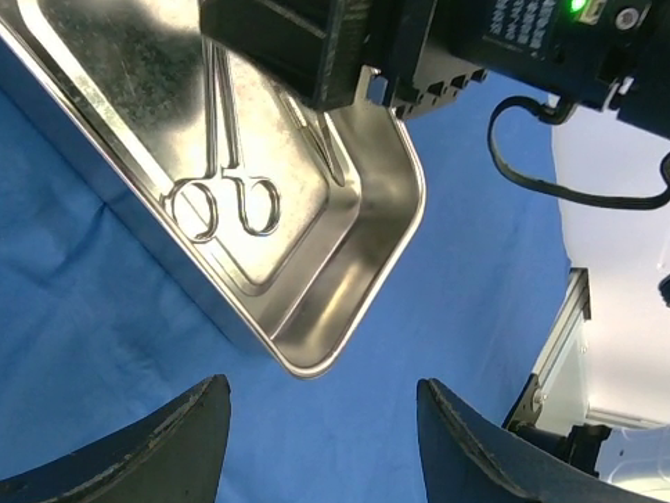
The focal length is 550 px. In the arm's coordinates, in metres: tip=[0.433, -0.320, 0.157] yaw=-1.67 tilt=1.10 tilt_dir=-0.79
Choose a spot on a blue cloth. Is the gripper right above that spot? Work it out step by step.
Blue cloth: at (49, 333)
Where the gripper would land: (94, 336)
Gap right in the image ≈ -0.018 m
Gap up in the image ≈ 0.003 m
Image right, in the arm's axes = (cos(yaw), sin(yaw)) = (cos(-1.67), sin(-1.67)) = (-0.099, -0.995)
Image up, in the arm's axes = (-sin(yaw), cos(yaw)) = (0.995, -0.099)
Move = gap right · image right + gap up · image up = -0.018 · (-0.099, -0.995) + 0.003 · (0.995, -0.099) = (0.005, 0.018) m
Goal = tip + move = (0.433, -0.320) + (0.005, 0.018) = (0.438, -0.302) m
Length of the move = √(0.005² + 0.018²) = 0.019 m
Lined up (within 0.02 m)? 0.019 < 0.02, so yes
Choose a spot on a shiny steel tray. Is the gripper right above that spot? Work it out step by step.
Shiny steel tray: at (111, 51)
Where the gripper would land: (94, 336)
Gap right in the image ≈ 0.011 m
Gap up in the image ≈ 0.119 m
Image right, in the arm's axes = (cos(yaw), sin(yaw)) = (cos(-1.67), sin(-1.67)) = (-0.099, -0.995)
Image up, in the arm's axes = (-sin(yaw), cos(yaw)) = (0.995, -0.099)
Move = gap right · image right + gap up · image up = 0.011 · (-0.099, -0.995) + 0.119 · (0.995, -0.099) = (0.117, -0.023) m
Goal = tip + move = (0.433, -0.320) + (0.117, -0.023) = (0.550, -0.343) m
Length of the move = √(0.117² + (-0.023)²) = 0.119 m
Lined up (within 0.02 m)? 0.119 ≥ 0.02, so no
